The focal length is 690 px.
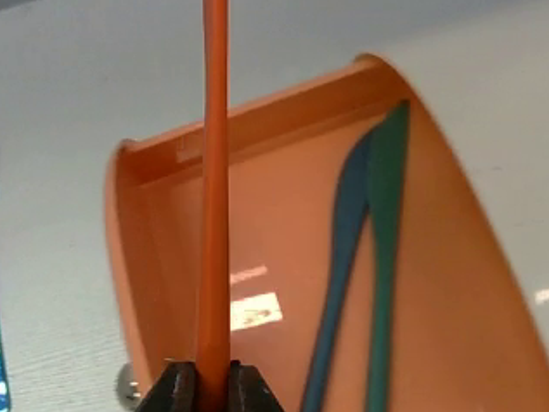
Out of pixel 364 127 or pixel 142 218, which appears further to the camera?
pixel 364 127

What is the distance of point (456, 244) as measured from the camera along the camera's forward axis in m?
0.261

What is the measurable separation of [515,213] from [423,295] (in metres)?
0.074

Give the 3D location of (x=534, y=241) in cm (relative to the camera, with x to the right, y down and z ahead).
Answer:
(6.8, 1.0, 18.6)

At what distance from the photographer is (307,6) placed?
0.524 meters

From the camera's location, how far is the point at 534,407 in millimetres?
237

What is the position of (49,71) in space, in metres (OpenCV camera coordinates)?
(-0.173, -0.103, 0.524)

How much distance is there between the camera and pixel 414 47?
0.776ft

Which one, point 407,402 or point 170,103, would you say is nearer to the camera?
point 407,402

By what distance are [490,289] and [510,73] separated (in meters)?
0.079

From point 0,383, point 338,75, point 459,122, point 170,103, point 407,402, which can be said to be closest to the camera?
point 459,122

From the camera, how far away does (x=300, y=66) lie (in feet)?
1.658

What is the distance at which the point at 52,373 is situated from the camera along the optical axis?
434 mm

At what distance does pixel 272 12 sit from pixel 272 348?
1.087 feet

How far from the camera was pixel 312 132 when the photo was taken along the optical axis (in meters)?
0.287

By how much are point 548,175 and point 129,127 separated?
1.176 feet

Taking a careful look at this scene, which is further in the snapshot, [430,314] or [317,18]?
[317,18]

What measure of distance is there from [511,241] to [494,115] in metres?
0.040

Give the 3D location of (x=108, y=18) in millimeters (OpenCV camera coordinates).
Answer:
(-129, -145, 537)

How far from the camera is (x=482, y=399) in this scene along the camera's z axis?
241 millimetres

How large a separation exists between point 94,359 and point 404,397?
0.837 feet

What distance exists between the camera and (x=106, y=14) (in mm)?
538

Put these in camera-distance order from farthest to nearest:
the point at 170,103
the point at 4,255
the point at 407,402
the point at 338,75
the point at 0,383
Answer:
the point at 170,103, the point at 4,255, the point at 0,383, the point at 338,75, the point at 407,402
